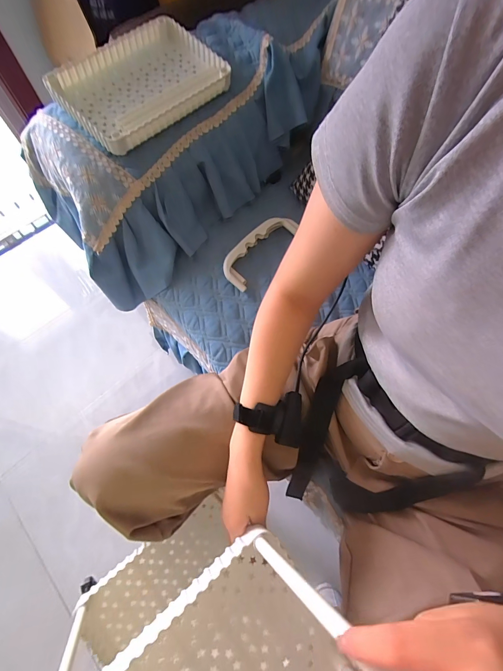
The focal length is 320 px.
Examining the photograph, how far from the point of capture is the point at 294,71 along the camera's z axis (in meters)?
0.683

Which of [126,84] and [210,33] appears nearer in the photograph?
[126,84]

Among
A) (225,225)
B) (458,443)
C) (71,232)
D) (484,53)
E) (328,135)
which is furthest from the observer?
(71,232)

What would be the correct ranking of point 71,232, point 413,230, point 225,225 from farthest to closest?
point 71,232 → point 225,225 → point 413,230

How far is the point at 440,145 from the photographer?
17.5cm

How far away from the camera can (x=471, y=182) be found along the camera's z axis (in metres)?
0.172

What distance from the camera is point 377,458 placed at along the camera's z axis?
392 mm

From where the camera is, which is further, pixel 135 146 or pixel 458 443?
pixel 135 146

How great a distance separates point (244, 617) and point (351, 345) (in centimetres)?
35.1

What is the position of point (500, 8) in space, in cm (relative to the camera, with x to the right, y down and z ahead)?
(10.8, -14.2, 13.8)

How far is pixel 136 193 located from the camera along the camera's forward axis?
1.937 feet

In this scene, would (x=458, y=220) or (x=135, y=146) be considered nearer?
(x=458, y=220)

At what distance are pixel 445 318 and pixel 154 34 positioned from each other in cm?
84.5

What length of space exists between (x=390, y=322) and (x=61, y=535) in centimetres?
98.0

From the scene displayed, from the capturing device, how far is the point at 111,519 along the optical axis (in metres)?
0.389

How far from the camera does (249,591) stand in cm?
38.0

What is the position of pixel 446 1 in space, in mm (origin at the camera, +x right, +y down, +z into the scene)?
(90, -153, 146)

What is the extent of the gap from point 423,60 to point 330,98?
66.0 cm

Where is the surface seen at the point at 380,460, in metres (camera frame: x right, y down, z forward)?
(0.156, 0.152, 0.386)

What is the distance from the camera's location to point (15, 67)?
958 millimetres

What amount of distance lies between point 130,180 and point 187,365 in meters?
0.441

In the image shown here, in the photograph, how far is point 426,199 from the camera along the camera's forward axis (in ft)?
0.629

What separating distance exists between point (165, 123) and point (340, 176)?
1.664 feet
